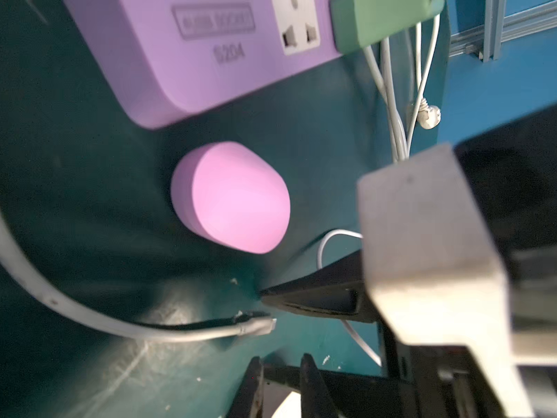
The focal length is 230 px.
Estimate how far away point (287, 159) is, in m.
0.16
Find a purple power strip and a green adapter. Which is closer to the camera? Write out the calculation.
Purple power strip: pixel (183, 55), depth ≈ 7.0 cm
Green adapter: pixel (364, 21), depth ≈ 11.5 cm
Comparison: 7.0 < 11.5
Answer: purple power strip
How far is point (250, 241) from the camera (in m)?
0.11
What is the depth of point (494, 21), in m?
0.47
